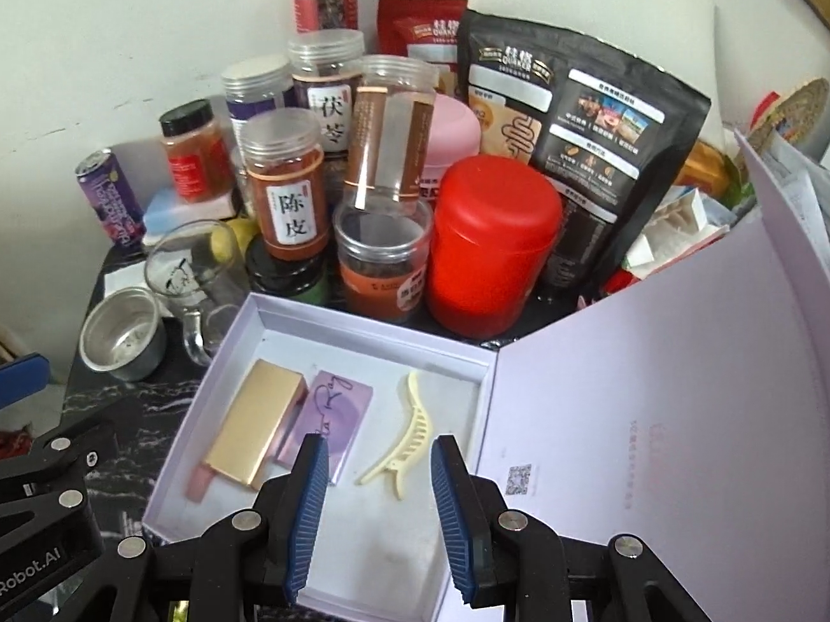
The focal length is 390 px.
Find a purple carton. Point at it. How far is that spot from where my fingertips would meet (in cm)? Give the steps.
Where the fingertips would meet: pixel (383, 449), depth ≈ 12.9 cm
Purple carton: pixel (336, 406), depth ≈ 32.2 cm
Forward = object depth - fingertip depth = 32.2 - 12.9 = 19.3 cm
Right of the fingertips ≈ -3.8 cm
Down from the fingertips ≈ 1.7 cm
Total distance = √(forward² + right² + down²) = √(19.3² + (-3.8)² + 1.7²) = 19.7 cm
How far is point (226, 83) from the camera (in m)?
0.243
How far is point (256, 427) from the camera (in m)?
0.289
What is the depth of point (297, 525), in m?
0.076
